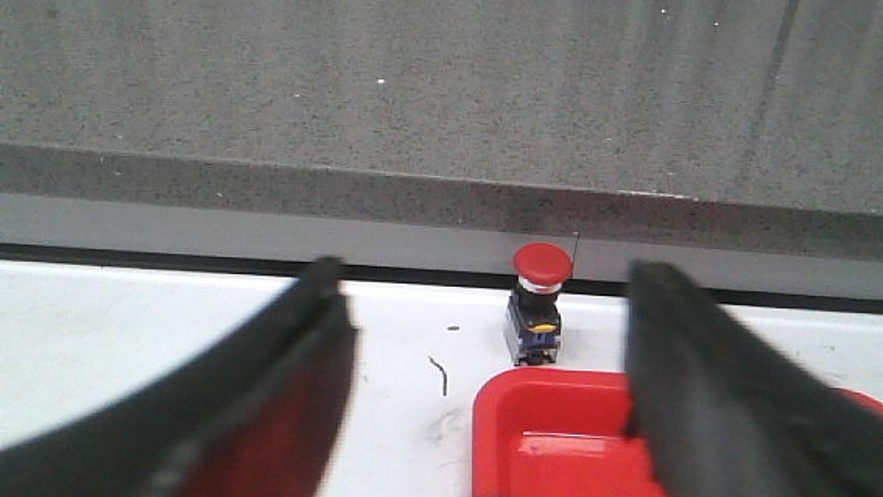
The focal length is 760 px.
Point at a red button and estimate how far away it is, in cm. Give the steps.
Location: (541, 264)
Edges: (514, 264), (572, 264)
Apparent span = 572 - 514 = 58 px
Real span ≈ 3.7 cm
Distance from the camera = focal length × real span / apparent span = 760 × 3.7 / 58 = 48.5 cm
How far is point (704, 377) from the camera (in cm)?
9.0
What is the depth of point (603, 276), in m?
0.583
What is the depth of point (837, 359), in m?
0.553
